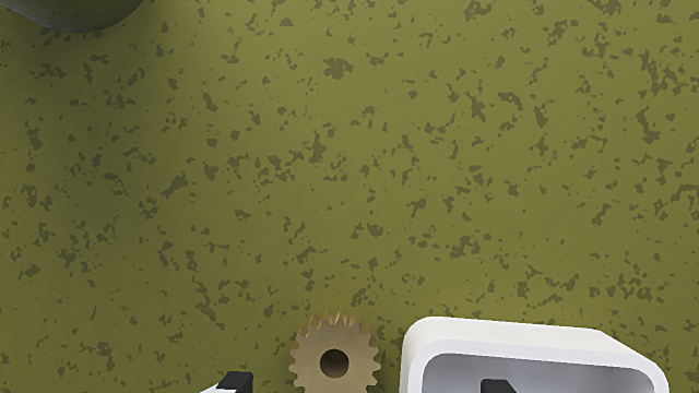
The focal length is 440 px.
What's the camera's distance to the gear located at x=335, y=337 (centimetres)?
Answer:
Somewhere near 17.5 cm.
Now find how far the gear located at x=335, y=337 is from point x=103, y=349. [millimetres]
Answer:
Looks like 105 mm.
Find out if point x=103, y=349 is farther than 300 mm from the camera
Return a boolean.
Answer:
false
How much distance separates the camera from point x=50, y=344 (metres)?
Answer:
0.195 m from the camera.
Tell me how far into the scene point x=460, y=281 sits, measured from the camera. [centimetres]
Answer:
The depth is 18.8 cm.
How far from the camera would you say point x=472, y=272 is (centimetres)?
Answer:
Depth: 18.8 cm.
